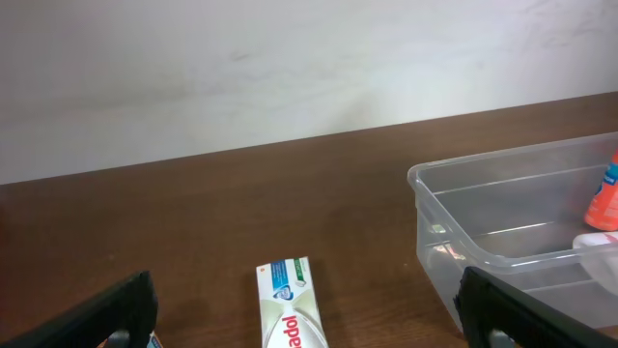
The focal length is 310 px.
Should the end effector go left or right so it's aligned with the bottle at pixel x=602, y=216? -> I'm going with right.
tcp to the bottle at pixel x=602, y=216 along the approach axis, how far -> The bottle at pixel x=602, y=216: 19.4 cm.
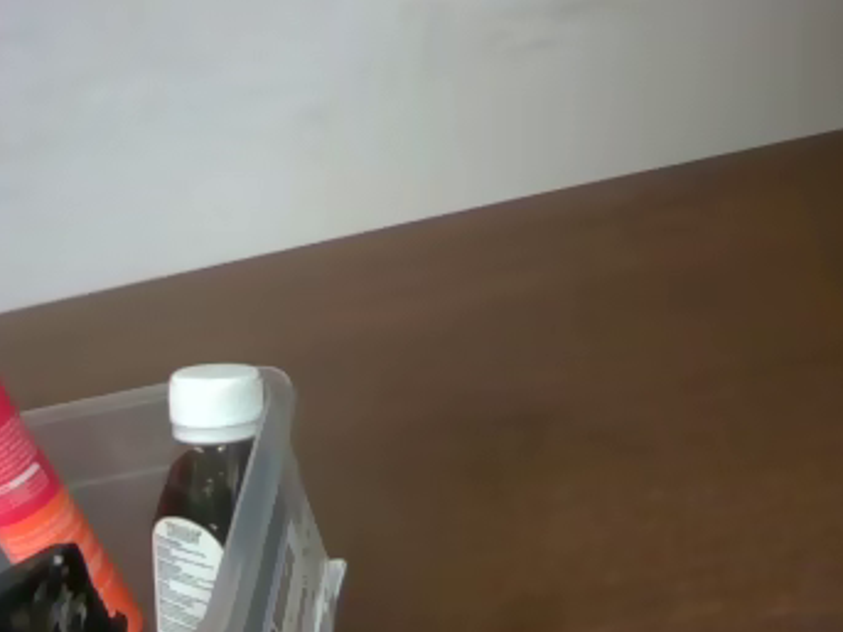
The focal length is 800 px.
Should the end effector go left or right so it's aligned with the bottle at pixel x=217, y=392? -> I'm going with left.
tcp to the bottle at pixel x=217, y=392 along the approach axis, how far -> The bottle at pixel x=217, y=392: 15.3 cm.
